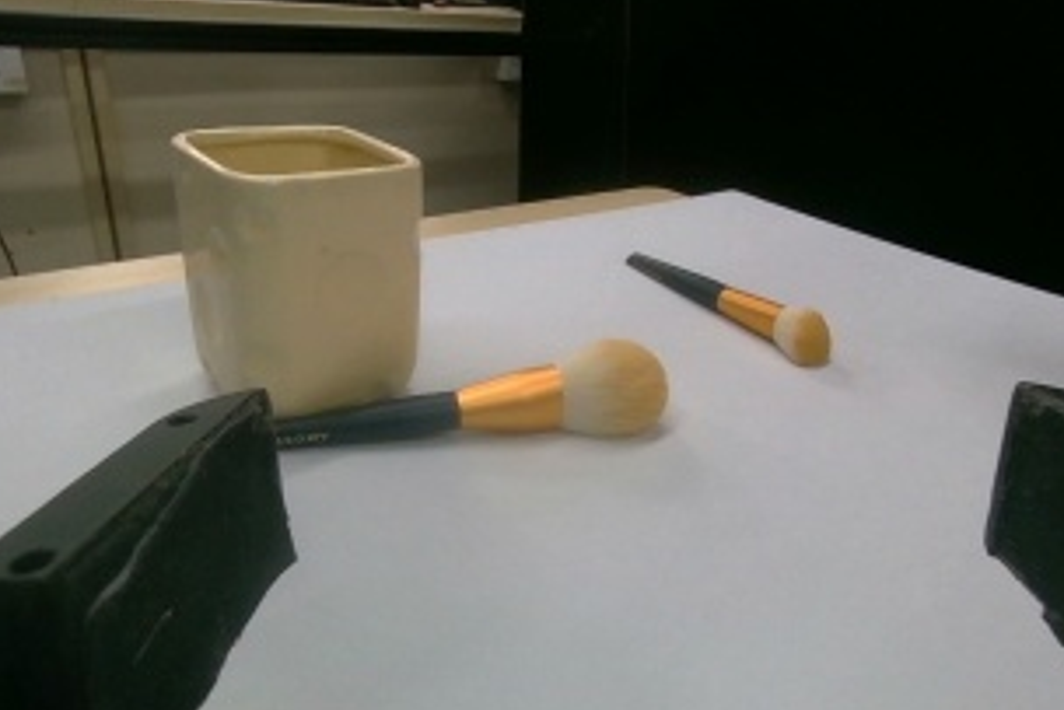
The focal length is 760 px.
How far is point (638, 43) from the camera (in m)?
1.506
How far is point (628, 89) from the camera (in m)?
1.566
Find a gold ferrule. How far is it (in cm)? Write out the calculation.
Pixel: (512, 403)
Edges: (460, 400), (561, 400)
Apparent size = 561 - 460 = 101 px
Actual size ~ 4.4 cm
Distance from the camera = focal length * actual size / apparent size = 760 * 4.4 / 101 = 33.1 cm
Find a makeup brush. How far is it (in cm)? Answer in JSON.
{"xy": [593, 393], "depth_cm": 33.0}
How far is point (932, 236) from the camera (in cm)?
103.1
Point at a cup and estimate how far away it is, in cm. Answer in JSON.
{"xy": [295, 194], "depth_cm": 27.3}
